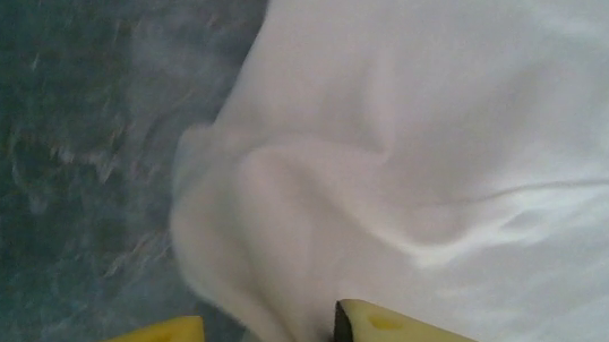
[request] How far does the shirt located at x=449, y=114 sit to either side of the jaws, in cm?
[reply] right by 5.9 cm
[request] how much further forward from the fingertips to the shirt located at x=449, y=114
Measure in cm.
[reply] 6.9 cm
